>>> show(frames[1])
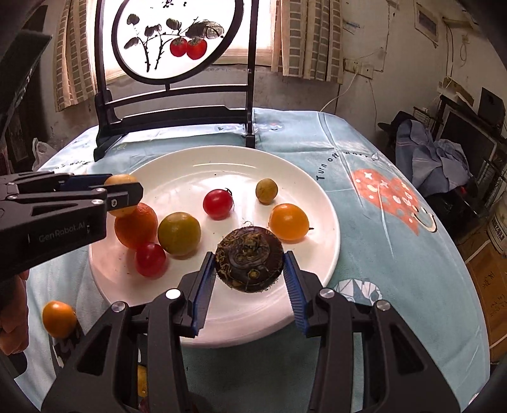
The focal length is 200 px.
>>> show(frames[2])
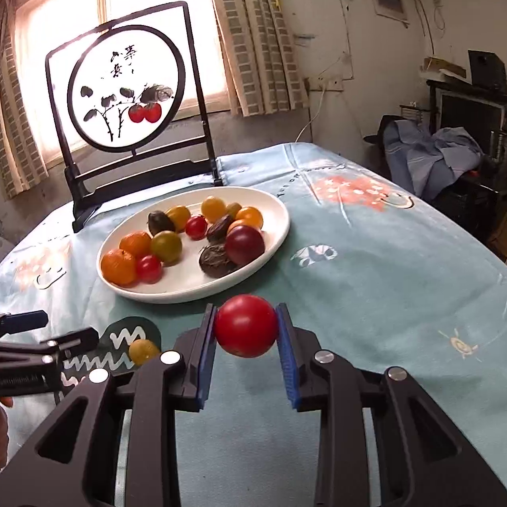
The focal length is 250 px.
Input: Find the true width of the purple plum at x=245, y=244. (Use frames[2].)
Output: 3.8 cm.
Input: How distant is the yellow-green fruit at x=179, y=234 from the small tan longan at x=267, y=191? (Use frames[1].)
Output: 11.1 cm.
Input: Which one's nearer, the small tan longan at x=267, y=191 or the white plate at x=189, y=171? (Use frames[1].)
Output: The small tan longan.
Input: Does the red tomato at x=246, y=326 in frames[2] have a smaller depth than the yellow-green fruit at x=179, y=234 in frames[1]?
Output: Yes.
